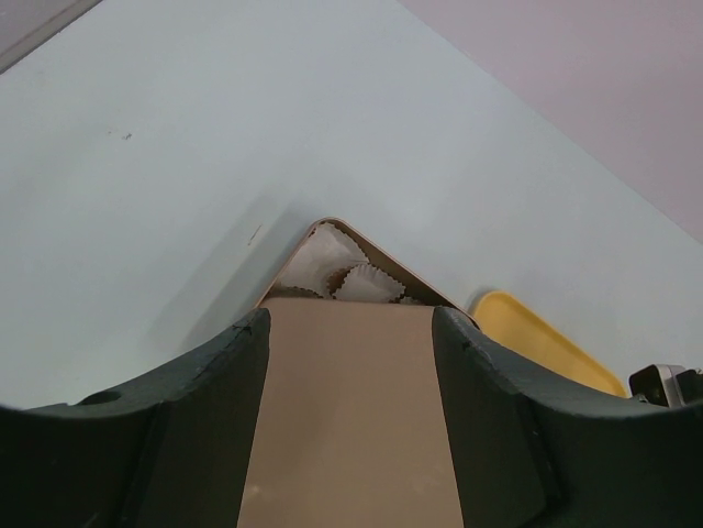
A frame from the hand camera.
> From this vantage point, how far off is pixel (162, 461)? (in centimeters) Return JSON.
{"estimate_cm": 6.7}
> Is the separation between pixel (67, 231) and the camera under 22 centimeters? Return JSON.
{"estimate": false}
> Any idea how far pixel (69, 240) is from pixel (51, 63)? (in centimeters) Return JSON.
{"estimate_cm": 16.3}
